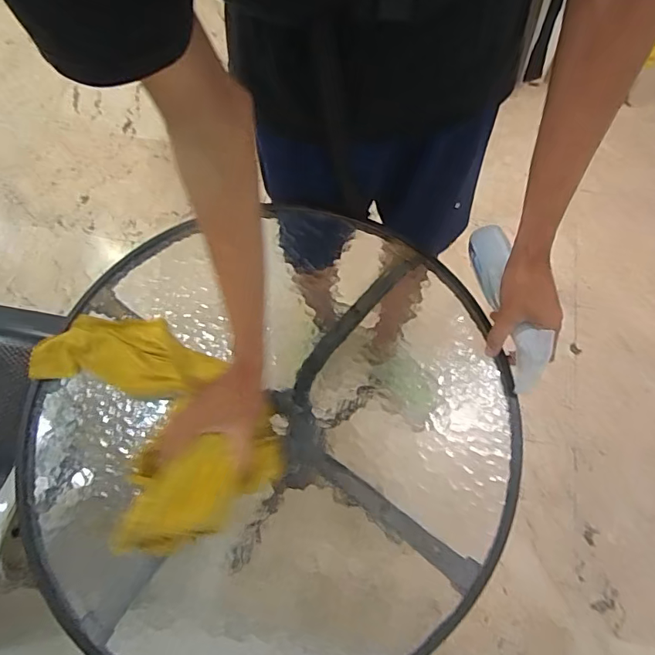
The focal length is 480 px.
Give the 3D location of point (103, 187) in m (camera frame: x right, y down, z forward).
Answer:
(-0.712, -0.445, 1.526)

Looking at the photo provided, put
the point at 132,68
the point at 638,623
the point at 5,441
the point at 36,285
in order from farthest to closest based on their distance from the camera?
the point at 36,285 > the point at 5,441 > the point at 638,623 > the point at 132,68

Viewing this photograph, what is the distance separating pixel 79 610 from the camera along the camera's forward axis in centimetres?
50.4

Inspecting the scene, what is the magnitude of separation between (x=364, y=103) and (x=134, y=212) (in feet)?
3.834

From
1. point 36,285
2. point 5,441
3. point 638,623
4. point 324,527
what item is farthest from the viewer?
point 36,285

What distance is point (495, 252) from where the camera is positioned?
0.603 metres

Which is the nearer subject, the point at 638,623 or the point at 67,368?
the point at 67,368

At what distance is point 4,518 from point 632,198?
1738 mm

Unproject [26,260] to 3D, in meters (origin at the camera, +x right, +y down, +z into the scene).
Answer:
(-0.920, -0.204, 1.470)

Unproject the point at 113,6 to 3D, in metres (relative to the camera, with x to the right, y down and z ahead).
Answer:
(-0.136, -0.205, 0.307)

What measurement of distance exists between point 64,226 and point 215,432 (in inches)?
50.80

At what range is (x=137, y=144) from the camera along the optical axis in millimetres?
1571

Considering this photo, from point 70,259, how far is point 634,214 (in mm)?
1714

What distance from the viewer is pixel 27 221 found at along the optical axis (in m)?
1.502

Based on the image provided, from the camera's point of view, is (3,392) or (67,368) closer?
(67,368)

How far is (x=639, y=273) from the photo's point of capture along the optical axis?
1.386 meters

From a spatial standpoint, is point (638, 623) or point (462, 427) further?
point (638, 623)

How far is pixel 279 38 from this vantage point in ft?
1.321

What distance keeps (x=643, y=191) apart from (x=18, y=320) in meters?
1.837

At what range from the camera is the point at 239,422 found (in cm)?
49.0

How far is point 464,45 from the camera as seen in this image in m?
0.481

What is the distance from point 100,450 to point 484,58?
1.983ft

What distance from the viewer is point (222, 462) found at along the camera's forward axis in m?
0.473
